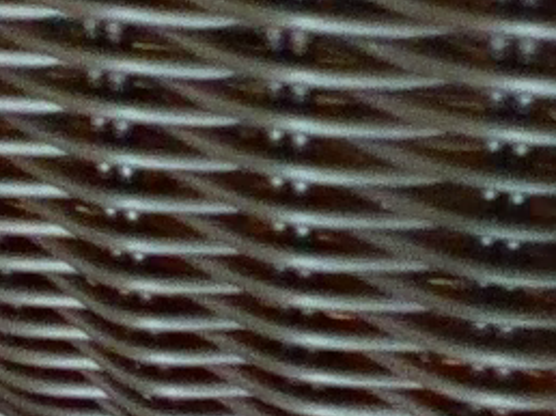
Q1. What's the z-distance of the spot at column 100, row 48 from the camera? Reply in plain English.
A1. It's roughly 17.0 cm from the lens.

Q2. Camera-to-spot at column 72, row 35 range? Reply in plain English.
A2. Around 17.1 cm.

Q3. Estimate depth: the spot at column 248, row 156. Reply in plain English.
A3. It's 16.8 cm away.

